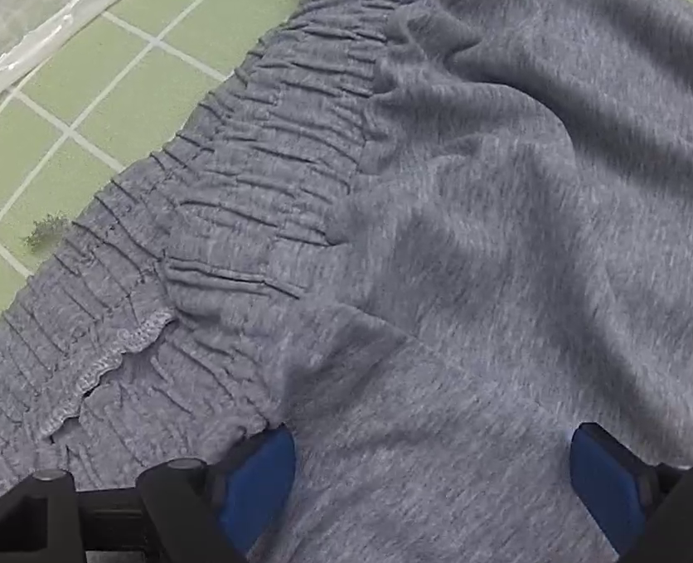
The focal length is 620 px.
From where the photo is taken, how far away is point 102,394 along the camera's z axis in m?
0.153

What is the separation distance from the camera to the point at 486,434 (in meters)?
0.147

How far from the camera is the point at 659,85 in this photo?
190mm

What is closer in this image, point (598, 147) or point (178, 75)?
point (598, 147)

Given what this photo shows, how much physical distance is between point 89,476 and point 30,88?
151 mm

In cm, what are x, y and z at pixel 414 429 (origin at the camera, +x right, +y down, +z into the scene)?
(1.6, 3.6, 14.9)

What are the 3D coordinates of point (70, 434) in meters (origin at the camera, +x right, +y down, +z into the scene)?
(-0.074, 0.039, 0.150)

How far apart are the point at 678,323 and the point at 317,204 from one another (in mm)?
105

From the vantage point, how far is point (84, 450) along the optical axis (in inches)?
5.83

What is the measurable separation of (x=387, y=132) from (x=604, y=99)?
2.70 inches

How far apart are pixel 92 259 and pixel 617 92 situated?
17.2 cm

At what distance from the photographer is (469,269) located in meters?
0.158

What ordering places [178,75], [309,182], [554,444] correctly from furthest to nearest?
[178,75] > [309,182] > [554,444]

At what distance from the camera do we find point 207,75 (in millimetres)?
209

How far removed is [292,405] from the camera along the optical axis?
148 mm

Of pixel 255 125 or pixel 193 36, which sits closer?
pixel 255 125

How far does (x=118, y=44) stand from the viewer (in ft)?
0.709

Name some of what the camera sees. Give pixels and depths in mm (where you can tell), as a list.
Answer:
- gathered elastic waistband [266,152]: 172 mm
- grey sweatpants [598,182]
